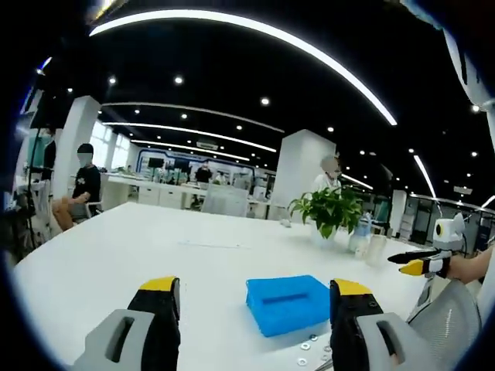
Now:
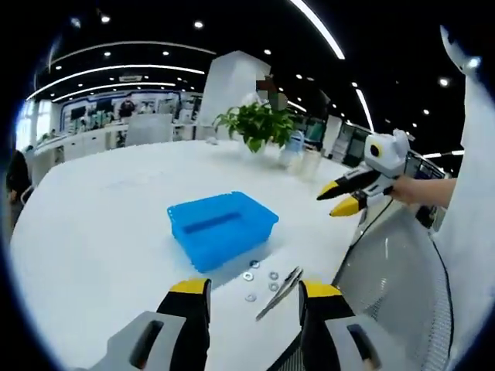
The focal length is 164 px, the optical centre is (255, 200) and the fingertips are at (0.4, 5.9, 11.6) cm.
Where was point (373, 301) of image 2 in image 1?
out of view
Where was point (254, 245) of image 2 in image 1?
[317, 322]
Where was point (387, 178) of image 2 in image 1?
[446, 251]
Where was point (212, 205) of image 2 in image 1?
[285, 285]
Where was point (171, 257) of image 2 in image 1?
[241, 324]
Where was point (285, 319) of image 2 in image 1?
out of view
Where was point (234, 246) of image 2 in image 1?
[300, 321]
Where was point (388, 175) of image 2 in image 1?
[447, 249]
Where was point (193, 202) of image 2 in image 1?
[269, 280]
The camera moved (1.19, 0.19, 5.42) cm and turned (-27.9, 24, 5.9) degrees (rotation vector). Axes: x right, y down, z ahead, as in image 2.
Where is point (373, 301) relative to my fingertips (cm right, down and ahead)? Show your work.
Same point in image 1: out of view, so can't triangulate
Estimated depth ≈ 17.7 cm
Right of the camera ≈ 19.3 cm
Down from the camera ≈ 16.6 cm
From the fingertips = (right, down, depth) - fingertips = (19.3, 16.6, 17.7) - (0.4, 5.9, 11.6) = (18.9, 10.7, 6.1) cm
Would closing now pinch that exact spot? no
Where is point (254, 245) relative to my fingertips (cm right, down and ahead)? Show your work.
Same point in image 1: (317, 322)
Lens distortion: too large to triangulate
Estimated depth ≈ 28.5 cm
Right of the camera ≈ -0.2 cm
Down from the camera ≈ 8.0 cm
From the fingertips = (right, down, depth) - fingertips = (-0.2, 8.0, 28.5) - (0.4, 5.9, 11.6) = (-0.6, 2.1, 16.9) cm
Would closing now pinch that exact spot? no
